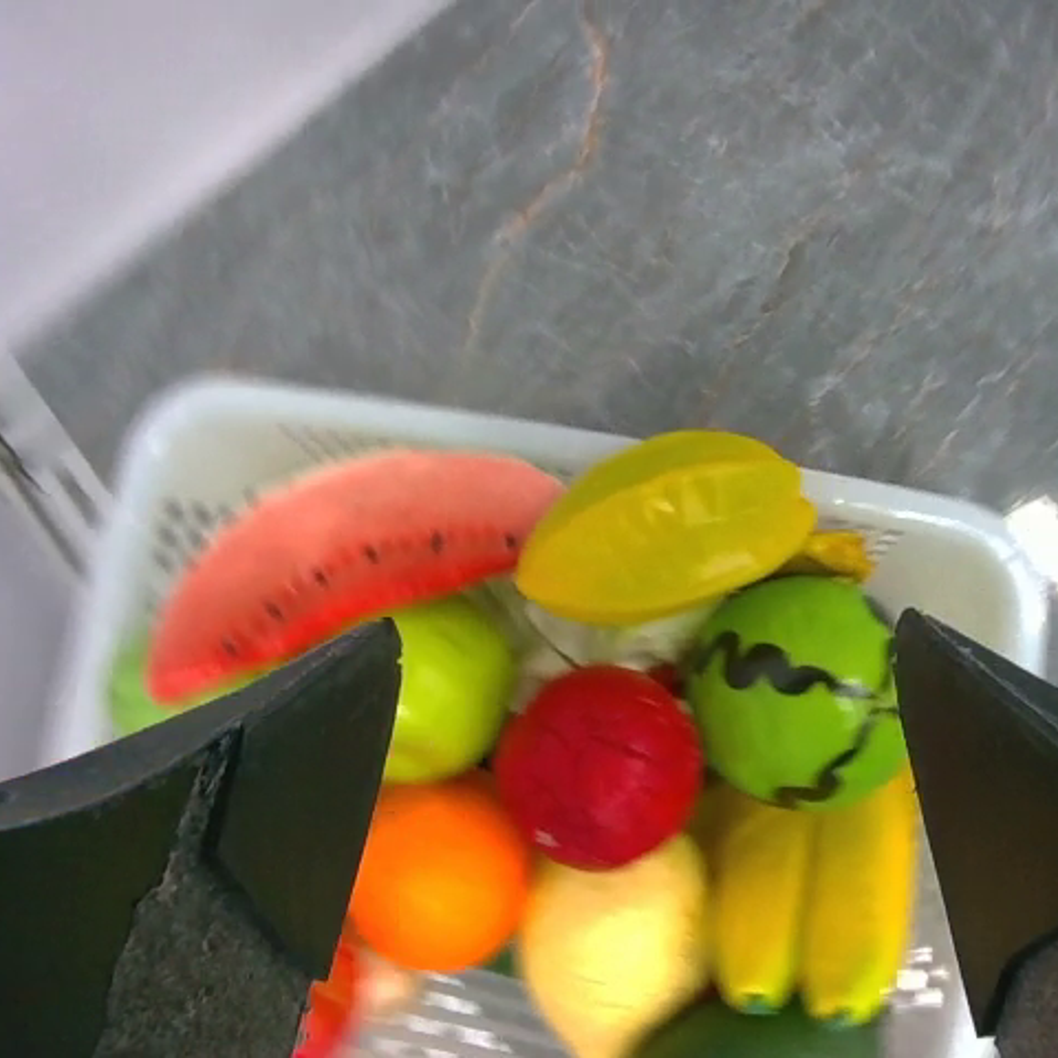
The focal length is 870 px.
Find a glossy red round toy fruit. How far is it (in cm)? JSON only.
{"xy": [598, 763], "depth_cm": 26.6}
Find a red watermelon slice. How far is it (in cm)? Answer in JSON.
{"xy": [344, 556], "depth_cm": 29.2}
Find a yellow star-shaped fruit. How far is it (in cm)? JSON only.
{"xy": [664, 525], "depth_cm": 26.2}
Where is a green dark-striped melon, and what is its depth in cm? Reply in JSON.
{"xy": [801, 688], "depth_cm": 27.5}
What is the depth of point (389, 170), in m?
0.441
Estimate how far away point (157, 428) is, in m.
0.329
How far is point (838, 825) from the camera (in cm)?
31.4
